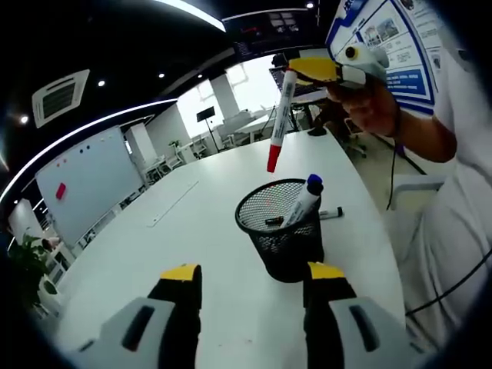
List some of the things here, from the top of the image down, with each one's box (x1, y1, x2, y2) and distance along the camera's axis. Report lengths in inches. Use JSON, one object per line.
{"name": "white chair", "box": [191, 135, 207, 159], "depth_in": 194.6}
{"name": "white chair", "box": [165, 144, 185, 171], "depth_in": 152.0}
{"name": "black mesh pen holder", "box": [235, 178, 324, 282], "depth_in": 5.8}
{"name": "black marker", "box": [319, 207, 344, 220], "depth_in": 9.9}
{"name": "black marker", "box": [264, 216, 284, 226], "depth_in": 8.2}

